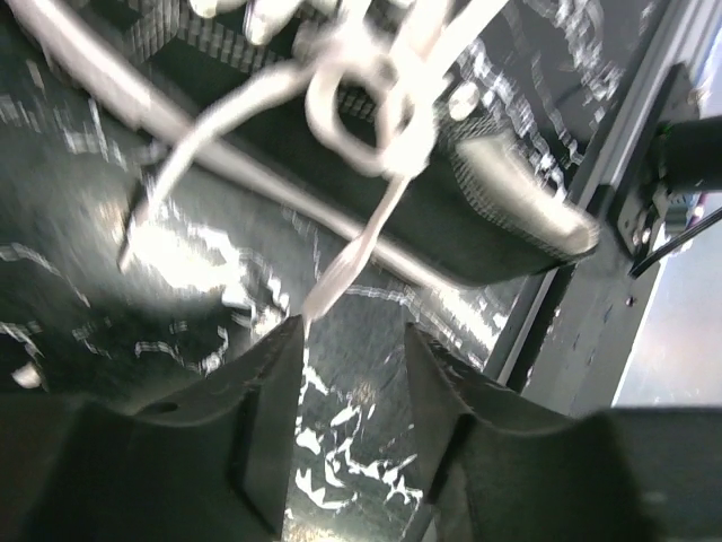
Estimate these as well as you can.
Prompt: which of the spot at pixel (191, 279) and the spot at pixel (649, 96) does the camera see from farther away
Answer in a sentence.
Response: In this photo, of the spot at pixel (191, 279) and the spot at pixel (649, 96), the more distant one is the spot at pixel (649, 96).

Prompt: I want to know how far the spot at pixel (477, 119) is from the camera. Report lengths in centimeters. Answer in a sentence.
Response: The camera depth at the spot at pixel (477, 119) is 15.1cm.

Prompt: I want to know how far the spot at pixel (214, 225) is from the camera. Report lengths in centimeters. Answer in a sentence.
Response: The photo places the spot at pixel (214, 225) at a depth of 16.9cm.

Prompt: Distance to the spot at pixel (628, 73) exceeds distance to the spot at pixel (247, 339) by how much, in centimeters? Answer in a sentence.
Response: The spot at pixel (628, 73) is farther from the camera than the spot at pixel (247, 339) by 18.5cm.

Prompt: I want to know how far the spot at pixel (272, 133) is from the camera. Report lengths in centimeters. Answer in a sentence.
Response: Seen from the camera, the spot at pixel (272, 133) lies at a depth of 14.6cm.

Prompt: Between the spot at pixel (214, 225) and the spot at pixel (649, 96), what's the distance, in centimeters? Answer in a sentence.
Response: As the crow flies, the spot at pixel (214, 225) to the spot at pixel (649, 96) is 40.5cm.

